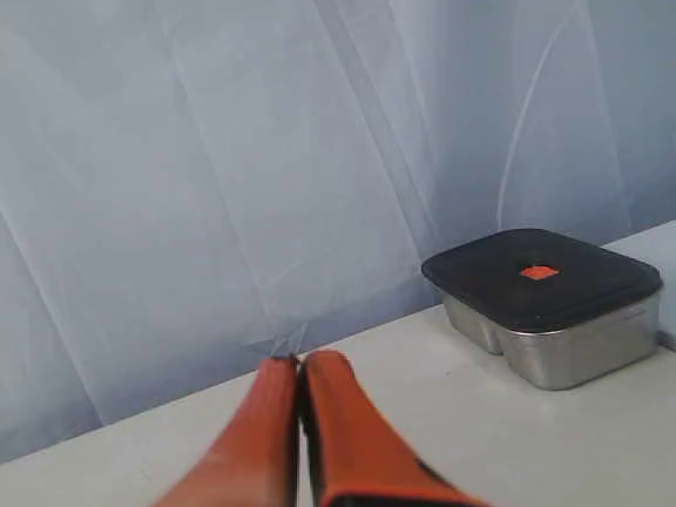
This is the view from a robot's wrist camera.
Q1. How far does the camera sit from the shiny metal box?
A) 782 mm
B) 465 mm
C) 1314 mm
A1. B)

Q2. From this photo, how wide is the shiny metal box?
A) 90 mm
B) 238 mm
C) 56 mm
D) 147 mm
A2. B)

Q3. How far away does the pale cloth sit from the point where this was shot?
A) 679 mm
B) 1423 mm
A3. A)

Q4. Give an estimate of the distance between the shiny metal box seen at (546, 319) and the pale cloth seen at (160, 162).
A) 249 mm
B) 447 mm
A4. B)

